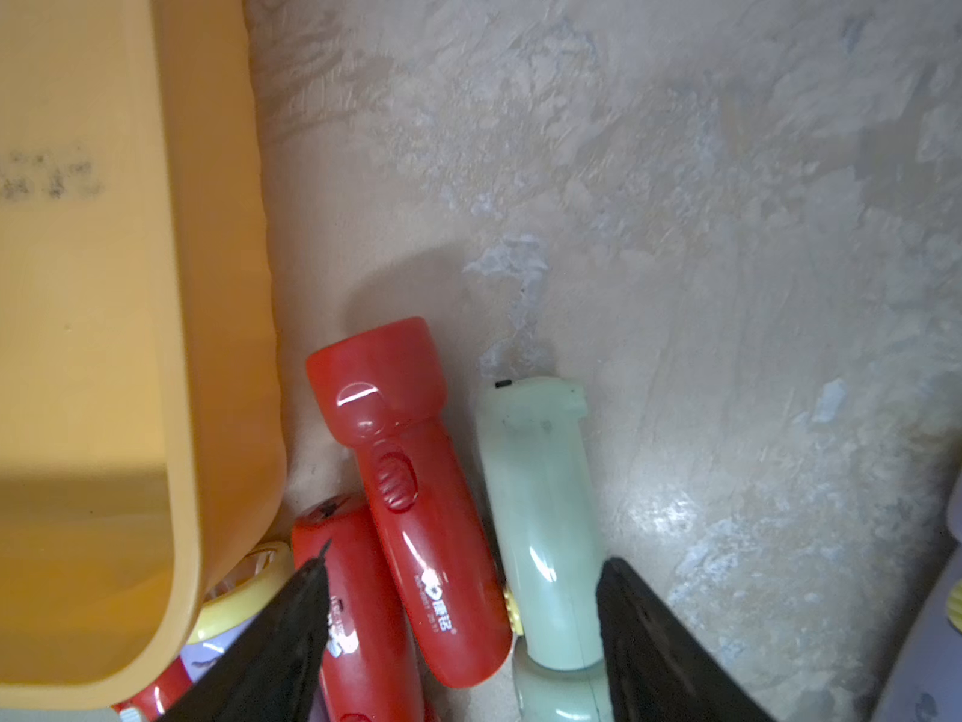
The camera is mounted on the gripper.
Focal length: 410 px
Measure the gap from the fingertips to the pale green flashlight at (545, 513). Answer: 1.8 inches
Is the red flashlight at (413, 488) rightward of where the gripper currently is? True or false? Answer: false
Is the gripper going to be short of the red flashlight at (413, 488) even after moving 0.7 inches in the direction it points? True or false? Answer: true
